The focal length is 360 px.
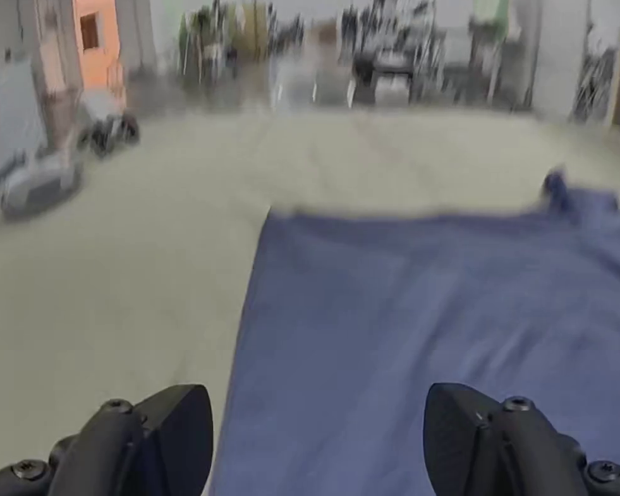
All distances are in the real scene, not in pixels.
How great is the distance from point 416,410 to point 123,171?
0.751 meters

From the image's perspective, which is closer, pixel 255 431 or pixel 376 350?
pixel 255 431

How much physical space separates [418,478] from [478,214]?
41.7 cm

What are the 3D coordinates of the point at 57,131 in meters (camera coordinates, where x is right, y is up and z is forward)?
(-3.099, 1.386, 3.527)

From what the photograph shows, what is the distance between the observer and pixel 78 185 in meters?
0.688

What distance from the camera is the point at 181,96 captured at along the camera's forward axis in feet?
13.729

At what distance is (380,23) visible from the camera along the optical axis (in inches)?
134.42

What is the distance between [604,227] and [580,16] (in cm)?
258.0

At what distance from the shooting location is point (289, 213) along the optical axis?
1.758ft

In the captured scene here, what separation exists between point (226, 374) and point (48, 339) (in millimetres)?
224

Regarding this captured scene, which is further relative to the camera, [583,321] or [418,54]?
[418,54]

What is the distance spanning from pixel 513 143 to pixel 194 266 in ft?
2.707

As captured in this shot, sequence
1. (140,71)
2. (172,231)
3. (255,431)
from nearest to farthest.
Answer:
1. (255,431)
2. (172,231)
3. (140,71)

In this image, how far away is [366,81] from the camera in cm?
370.5

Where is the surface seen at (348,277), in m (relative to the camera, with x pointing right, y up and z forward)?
(0.045, -0.034, 0.415)

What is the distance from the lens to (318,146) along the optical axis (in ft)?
2.585

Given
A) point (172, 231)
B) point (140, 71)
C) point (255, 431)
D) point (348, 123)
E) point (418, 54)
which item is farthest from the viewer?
point (140, 71)

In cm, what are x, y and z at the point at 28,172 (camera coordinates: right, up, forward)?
(-55.8, 14.1, 55.7)

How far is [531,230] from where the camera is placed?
1.586ft

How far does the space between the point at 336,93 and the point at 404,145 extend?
10.630ft

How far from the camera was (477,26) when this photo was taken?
300.0 cm

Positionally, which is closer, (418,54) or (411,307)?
(411,307)

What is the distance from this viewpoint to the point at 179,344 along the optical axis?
33.8cm
